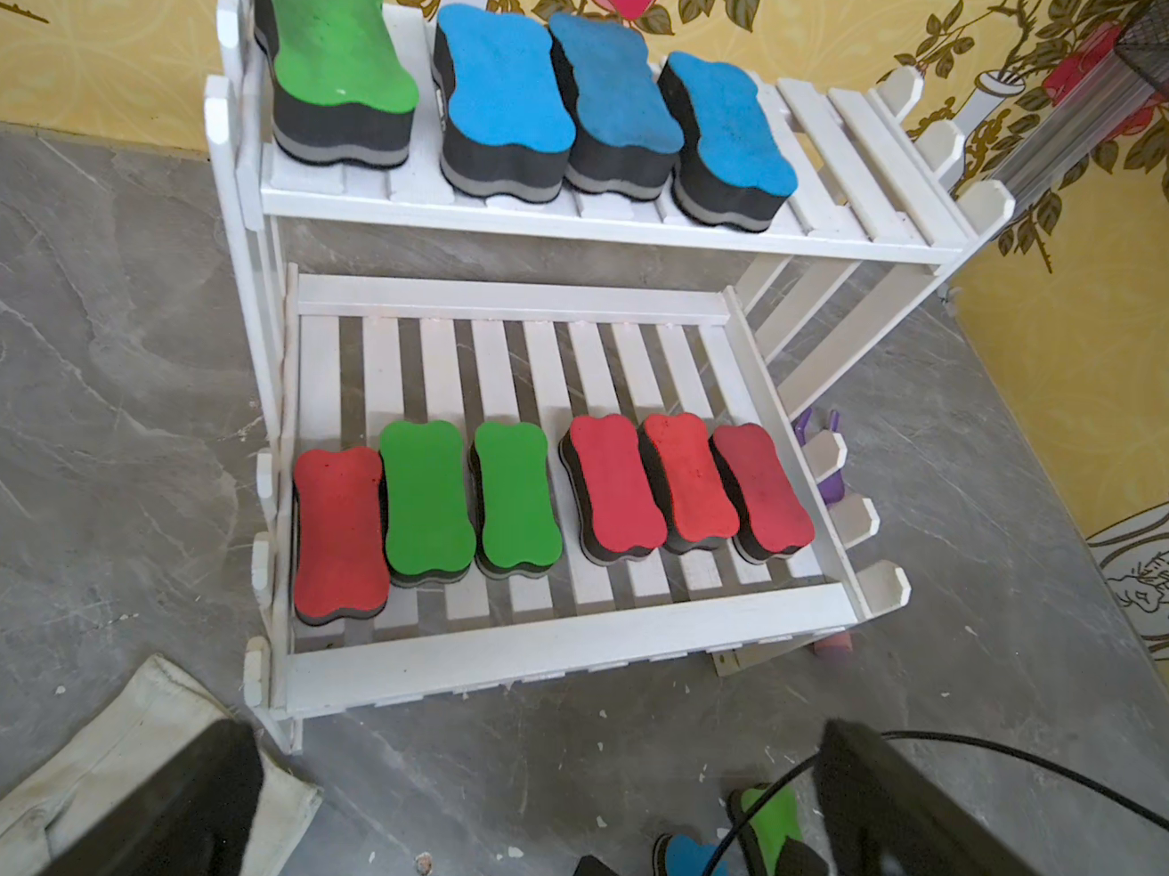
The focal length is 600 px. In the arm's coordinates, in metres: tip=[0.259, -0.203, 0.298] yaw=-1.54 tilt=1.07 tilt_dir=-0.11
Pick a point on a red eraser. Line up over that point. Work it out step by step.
Red eraser: at (337, 480)
Where the gripper would land: (394, 814)
Offset right in the image ≈ -0.049 m
Offset up in the image ≈ 0.113 m
Image right, in the arm's axes = (cos(yaw), sin(yaw)) = (cos(-1.54), sin(-1.54)) = (0.031, -1.000)
Image up, in the arm's axes = (-sin(yaw), cos(yaw)) = (1.000, 0.031)
Move = offset right × image right + offset up × image up = -0.049 × (0.031, -1.000) + 0.113 × (1.000, 0.031) = (0.111, 0.053) m
New position = tip + move = (0.259, -0.203) + (0.111, 0.053) = (0.370, -0.150) m
Length of the move = √(0.111² + 0.053²) = 0.123 m
Lined up already (within 0.02 m)? 0.123 ≥ 0.02, so no
